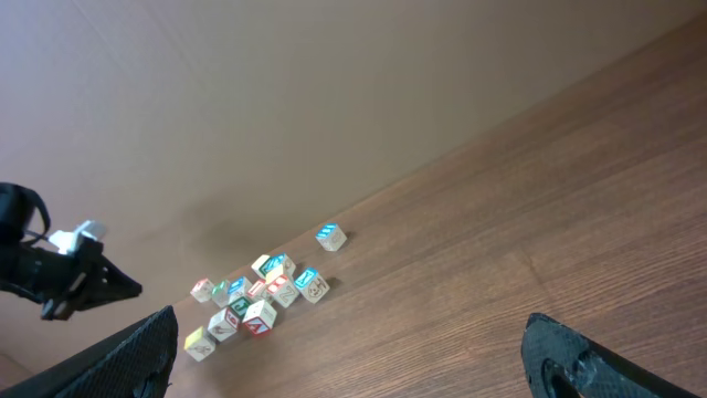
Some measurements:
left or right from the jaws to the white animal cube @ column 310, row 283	left
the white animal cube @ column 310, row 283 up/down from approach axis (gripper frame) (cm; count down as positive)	21.9
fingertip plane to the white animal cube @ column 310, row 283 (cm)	30.1
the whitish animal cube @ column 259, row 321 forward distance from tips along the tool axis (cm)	28.5
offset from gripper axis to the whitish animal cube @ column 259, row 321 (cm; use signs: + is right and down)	-12.0, 26.8
